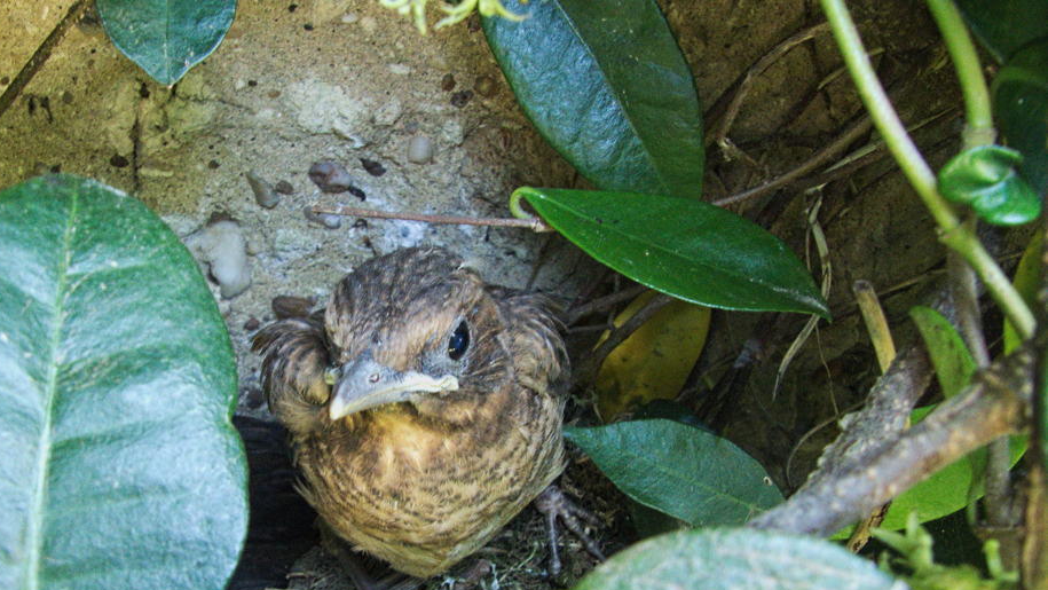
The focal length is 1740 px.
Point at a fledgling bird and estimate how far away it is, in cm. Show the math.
Position in the image: (419, 406)
Edges: (399, 251), (443, 569)
Size in pixels = √((443 - 399)² + (569 - 251)²) = 321 px
Real size ≈ 8.5 cm
Distance from the camera = focal length · real size / size in pixels = 1740 · 8.5 / 321 = 46.1 cm
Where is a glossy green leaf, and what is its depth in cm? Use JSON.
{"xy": [44, 438], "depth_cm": 29.3}
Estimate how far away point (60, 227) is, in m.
0.299
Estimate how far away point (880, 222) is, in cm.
43.0
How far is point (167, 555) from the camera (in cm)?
29.4
